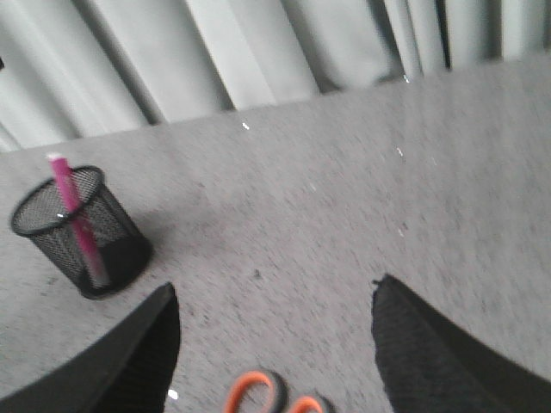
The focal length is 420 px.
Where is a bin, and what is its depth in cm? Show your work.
Position in the image: (104, 237)
Endpoints: (40, 185), (138, 275)
Size in the image = √((138 - 40)² + (275 - 185)²) = 133 px
Actual size ≈ 12.7 cm
Depth = focal length × actual size / size in the image = 420 × 12.7 / 133 = 40.1 cm
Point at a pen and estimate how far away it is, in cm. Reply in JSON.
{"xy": [65, 186], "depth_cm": 38.7}
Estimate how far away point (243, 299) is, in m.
0.361
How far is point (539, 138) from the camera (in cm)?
39.9
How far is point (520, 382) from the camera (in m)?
0.065
